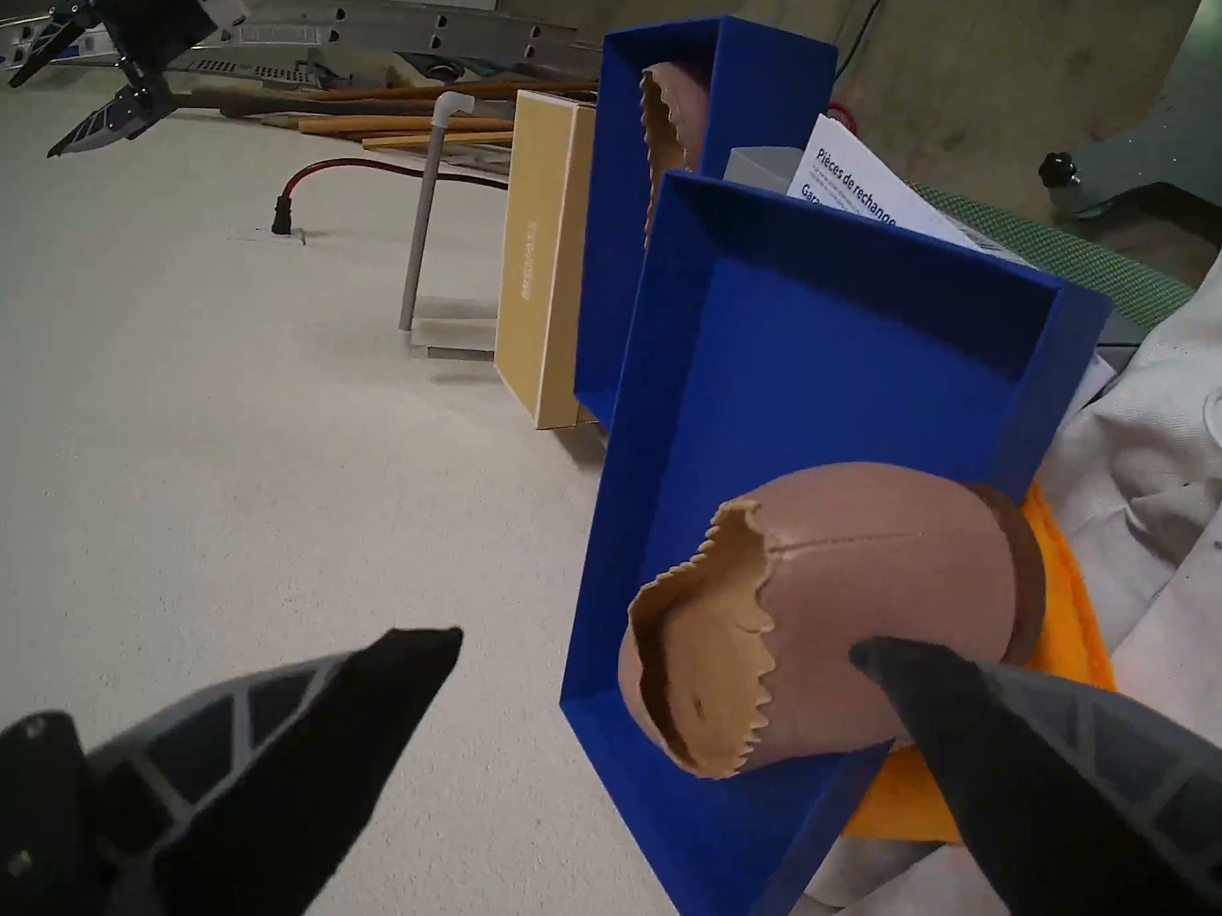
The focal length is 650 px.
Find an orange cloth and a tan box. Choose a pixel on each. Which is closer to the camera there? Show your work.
Orange cloth: at (905, 806), depth ≈ 21.9 cm
Tan box: at (555, 128), depth ≈ 51.0 cm
Depths: 21.9 < 51.0
Closer to the camera: orange cloth
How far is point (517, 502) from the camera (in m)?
0.609
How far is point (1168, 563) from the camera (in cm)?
22.9
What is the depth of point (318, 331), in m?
0.748
